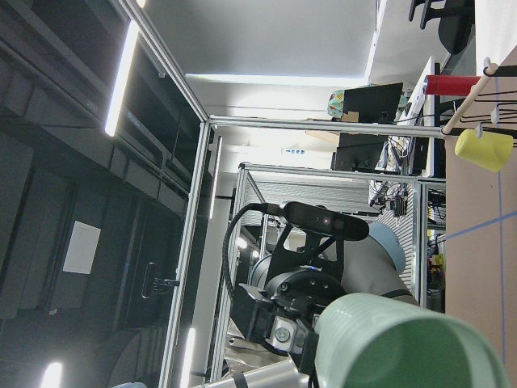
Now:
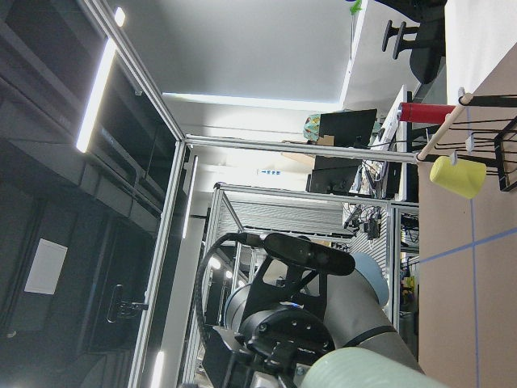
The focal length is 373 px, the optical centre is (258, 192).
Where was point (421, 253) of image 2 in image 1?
[447, 228]
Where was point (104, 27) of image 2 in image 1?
[126, 9]
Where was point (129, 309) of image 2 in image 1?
[162, 285]
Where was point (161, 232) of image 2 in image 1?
[189, 213]
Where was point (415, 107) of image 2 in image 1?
[441, 79]
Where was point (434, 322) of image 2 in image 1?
[460, 296]
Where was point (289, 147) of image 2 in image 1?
[313, 125]
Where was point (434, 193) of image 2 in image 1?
[461, 168]
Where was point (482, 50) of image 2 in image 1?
[513, 17]
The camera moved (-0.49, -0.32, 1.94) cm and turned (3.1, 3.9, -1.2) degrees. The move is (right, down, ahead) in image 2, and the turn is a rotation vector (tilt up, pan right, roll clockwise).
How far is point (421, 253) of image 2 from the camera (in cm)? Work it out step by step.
Same point in image 1: (447, 228)
Lens distortion: small
With the camera's turn undone = (447, 228) rotated by (-3.1, -3.9, 1.2) degrees = (416, 251)
Shift in x = 416 - 421 = -5 px, too small to triangulate
Depth ≈ 128.4 cm
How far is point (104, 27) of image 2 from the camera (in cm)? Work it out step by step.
Same point in image 1: (126, 9)
Lens distortion: small
With the camera's turn undone = (126, 9) rotated by (-3.1, -3.9, 1.2) degrees = (104, 26)
Shift in y = 26 - 27 = -1 px, too small to triangulate
Depth ≈ 100.0 cm
